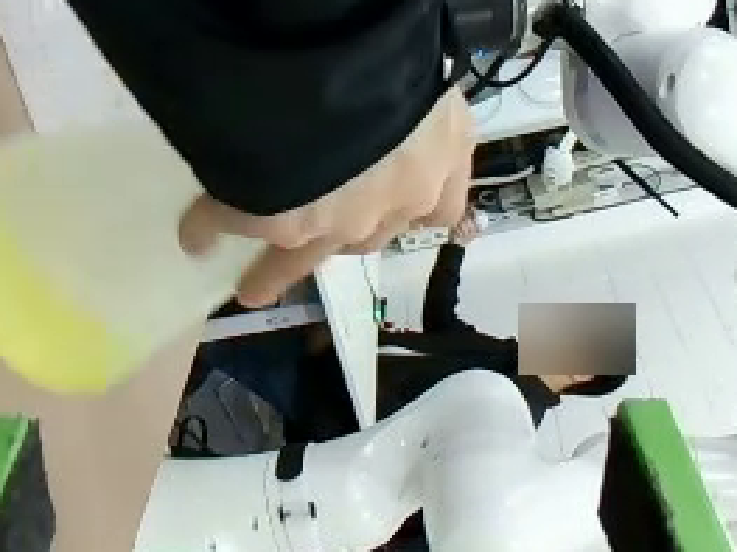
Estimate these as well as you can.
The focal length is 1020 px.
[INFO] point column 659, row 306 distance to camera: 437 centimeters.
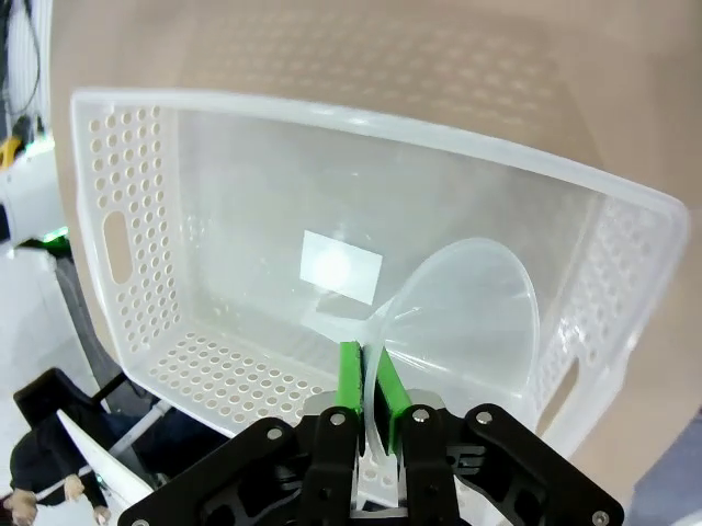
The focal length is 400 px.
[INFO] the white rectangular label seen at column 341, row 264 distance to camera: 25 centimeters.
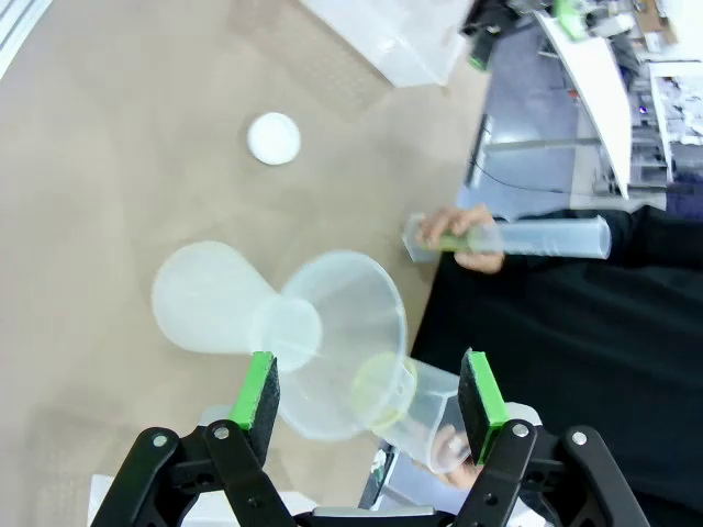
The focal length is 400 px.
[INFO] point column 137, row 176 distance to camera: 31 centimeters.
